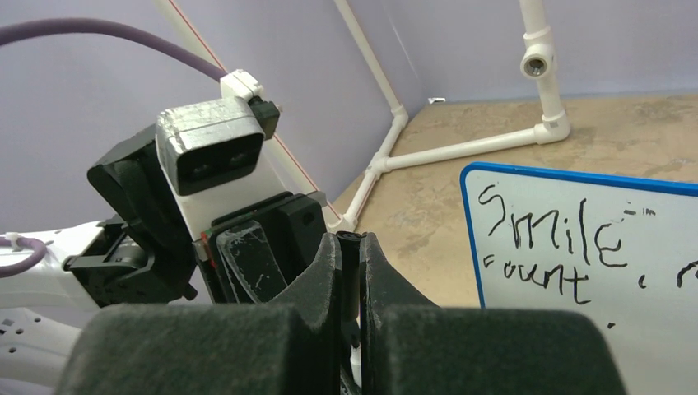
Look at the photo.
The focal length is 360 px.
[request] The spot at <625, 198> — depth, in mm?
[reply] Approximately 215 mm.
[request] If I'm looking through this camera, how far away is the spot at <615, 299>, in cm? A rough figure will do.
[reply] 25 cm, roughly.
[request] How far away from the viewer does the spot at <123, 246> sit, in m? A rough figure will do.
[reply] I'd say 0.27 m.
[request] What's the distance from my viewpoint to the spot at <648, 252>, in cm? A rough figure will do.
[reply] That's 22 cm.
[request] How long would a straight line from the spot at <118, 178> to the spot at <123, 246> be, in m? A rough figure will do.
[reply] About 0.08 m.
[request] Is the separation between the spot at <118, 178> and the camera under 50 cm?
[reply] yes
